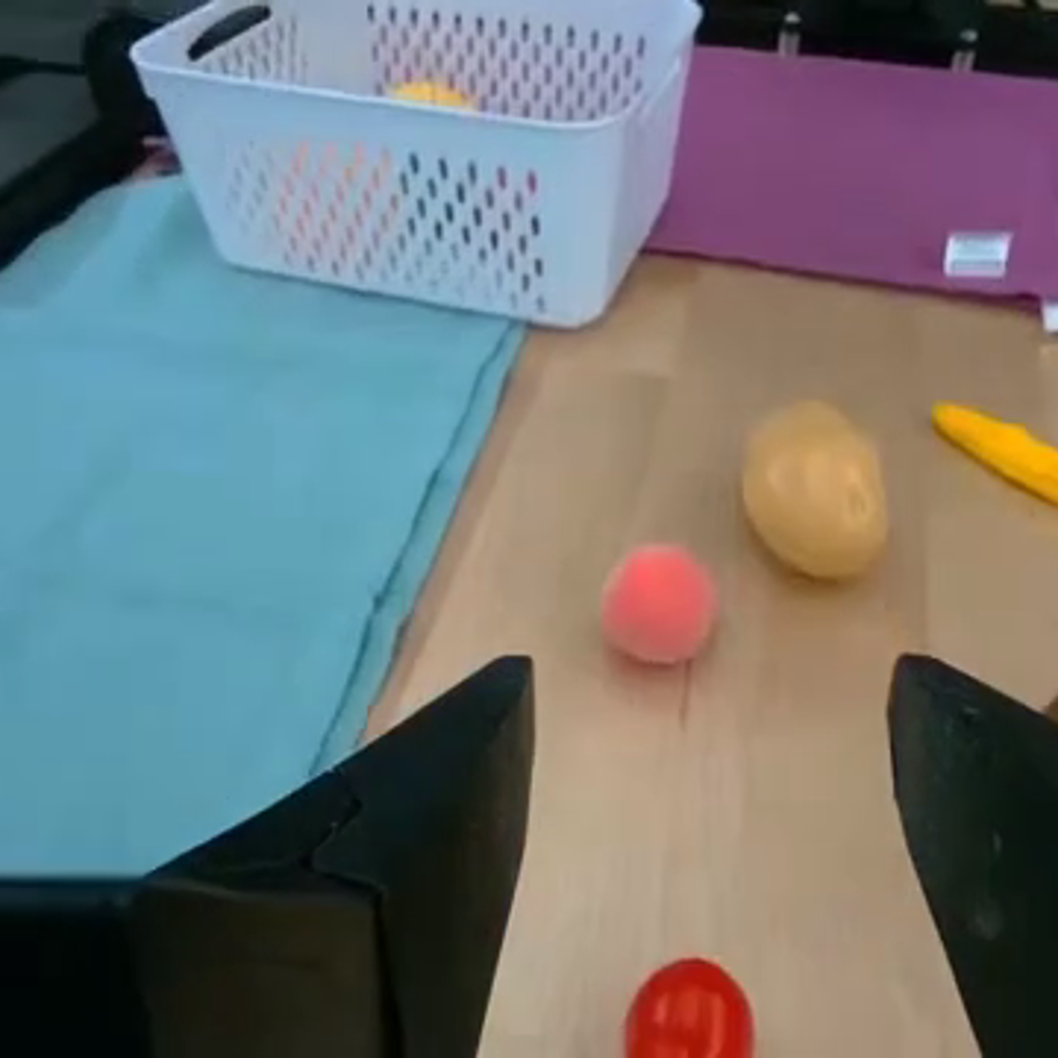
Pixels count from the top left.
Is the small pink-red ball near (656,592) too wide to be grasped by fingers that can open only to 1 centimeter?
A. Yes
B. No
A
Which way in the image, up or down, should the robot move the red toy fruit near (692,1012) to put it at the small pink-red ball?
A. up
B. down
A
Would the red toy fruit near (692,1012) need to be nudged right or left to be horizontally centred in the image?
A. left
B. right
A
